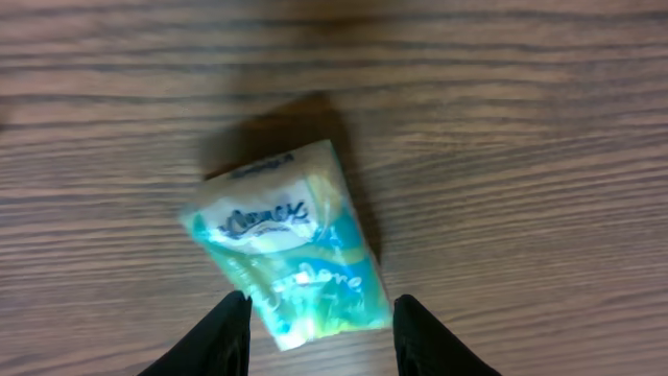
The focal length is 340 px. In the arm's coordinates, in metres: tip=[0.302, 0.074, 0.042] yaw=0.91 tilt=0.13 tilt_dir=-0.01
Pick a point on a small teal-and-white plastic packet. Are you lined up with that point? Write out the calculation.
Small teal-and-white plastic packet: pixel (293, 245)
Where the gripper would land: (325, 258)
Gap right in the picture ≈ -0.010 m
Gap up in the picture ≈ 0.006 m
Picture right, in the arm's axes = (cos(yaw), sin(yaw)) = (cos(0.91), sin(0.91)) = (0.614, 0.790)
Picture up, in the arm's axes = (-sin(yaw), cos(yaw)) = (-0.790, 0.614)
Move = gap right × picture right + gap up × picture up = -0.010 × (0.614, 0.790) + 0.006 × (-0.790, 0.614) = (-0.011, -0.004) m
New position = tip + move = (0.302, 0.074) + (-0.011, -0.004) = (0.291, 0.070) m
Length of the move = √((-0.011)² + (-0.004)²) = 0.012 m
Lined up (within 0.02 m)? 0.012 < 0.02, so yes
